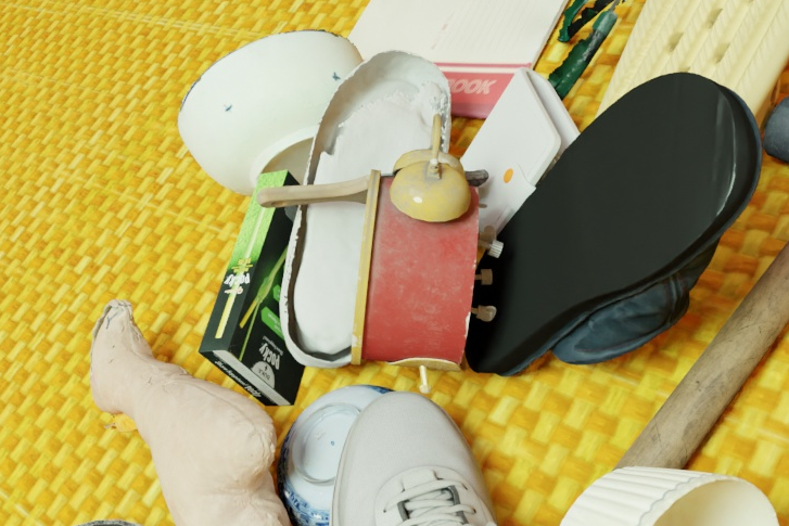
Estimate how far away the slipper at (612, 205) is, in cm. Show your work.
Edge pixels: (727, 88), (505, 375)
Real size parallel to the image plane ≈ 20.1 cm
Size in the image = sqrt((727 - 505)^2 + (375 - 88)^2) = 363 px
Focal length ≈ 1000 px
Depth = focal length * real size / size in the image = 1000 * 20.1 / 363 = 55.4 cm
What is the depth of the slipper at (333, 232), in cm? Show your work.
Edge pixels: (423, 58), (289, 349)
Real size parallel to the image plane ≈ 22.7 cm
Size in the image = sqrt((423 - 289)^2 + (349 - 58)^2) = 320 px
Depth = focal length * real size / size in the image = 1000 * 22.7 / 320 = 70.9 cm
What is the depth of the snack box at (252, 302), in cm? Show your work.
Edge pixels: (261, 174), (270, 405)
Real size parallel to the image plane ≈ 16.4 cm
Size in the image = sqrt((270 - 261)^2 + (405 - 174)^2) = 231 px
Depth = focal length * real size / size in the image = 1000 * 16.4 / 231 = 71.0 cm
